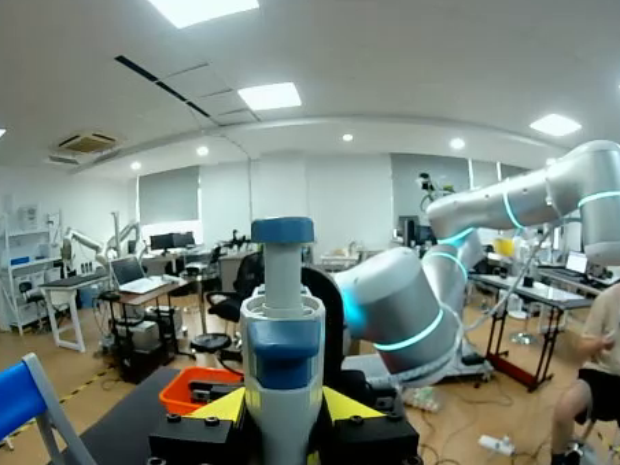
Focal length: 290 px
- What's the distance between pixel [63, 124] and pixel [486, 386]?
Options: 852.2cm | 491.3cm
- 491.3cm
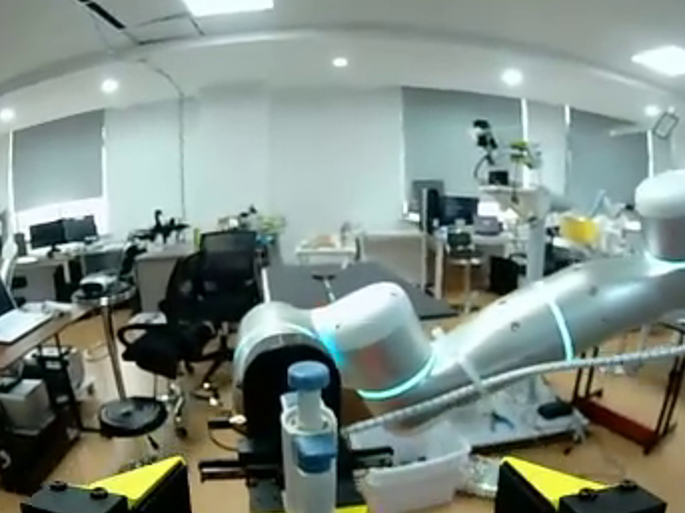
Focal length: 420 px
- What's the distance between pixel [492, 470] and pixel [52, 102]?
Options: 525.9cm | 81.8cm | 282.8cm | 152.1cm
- 525.9cm
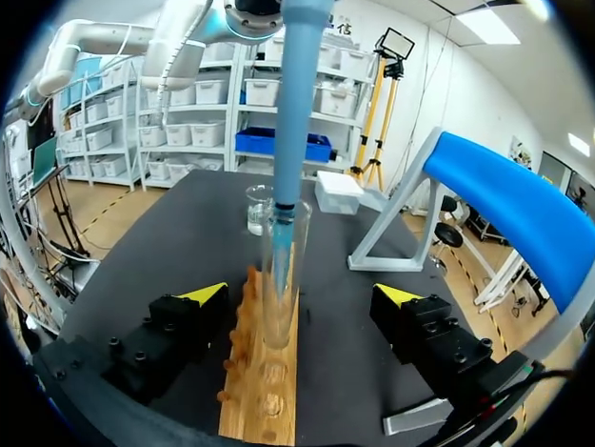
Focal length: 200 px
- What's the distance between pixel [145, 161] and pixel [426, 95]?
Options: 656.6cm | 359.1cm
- 359.1cm
